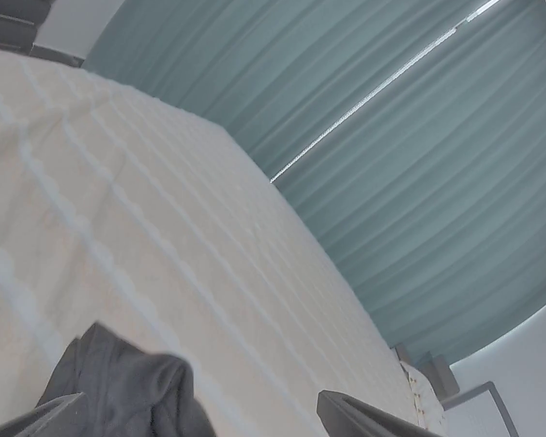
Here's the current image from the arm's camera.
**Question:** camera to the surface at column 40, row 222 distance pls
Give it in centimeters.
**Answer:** Depth: 13.5 cm.

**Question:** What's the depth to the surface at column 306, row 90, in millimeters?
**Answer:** It's about 1333 mm away.

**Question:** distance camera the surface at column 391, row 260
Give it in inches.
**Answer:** Somewhere near 55.6 in.

